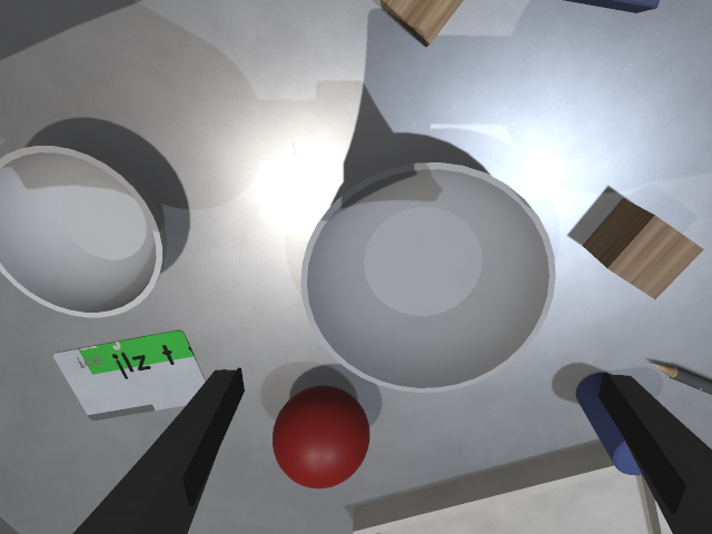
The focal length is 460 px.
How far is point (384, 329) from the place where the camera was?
0.849 feet

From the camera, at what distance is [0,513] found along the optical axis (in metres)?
0.357

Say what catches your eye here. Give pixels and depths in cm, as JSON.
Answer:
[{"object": "bowl", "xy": [427, 277], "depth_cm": 25.3}, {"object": "card", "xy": [132, 375], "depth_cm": 29.7}, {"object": "ball", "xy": [320, 436], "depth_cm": 24.4}, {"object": "block", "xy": [641, 248], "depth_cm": 20.9}]

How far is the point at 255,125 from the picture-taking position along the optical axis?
23.1cm

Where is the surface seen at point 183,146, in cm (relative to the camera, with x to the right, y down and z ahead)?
(-8.7, -6.1, 23.8)

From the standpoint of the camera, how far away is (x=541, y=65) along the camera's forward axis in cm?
21.0

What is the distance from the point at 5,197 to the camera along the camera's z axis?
233mm

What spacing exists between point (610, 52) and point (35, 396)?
1.275 feet

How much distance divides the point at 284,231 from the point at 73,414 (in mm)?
197

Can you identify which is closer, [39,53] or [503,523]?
[39,53]

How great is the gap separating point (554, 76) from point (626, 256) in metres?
0.093

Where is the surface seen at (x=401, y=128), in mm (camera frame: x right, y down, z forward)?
(23, -69, 227)

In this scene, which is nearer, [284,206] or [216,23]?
[216,23]

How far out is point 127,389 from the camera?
0.991 feet

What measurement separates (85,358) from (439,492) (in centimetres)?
24.7

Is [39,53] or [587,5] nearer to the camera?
[587,5]

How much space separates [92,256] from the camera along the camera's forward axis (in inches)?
10.31

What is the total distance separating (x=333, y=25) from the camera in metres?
0.211
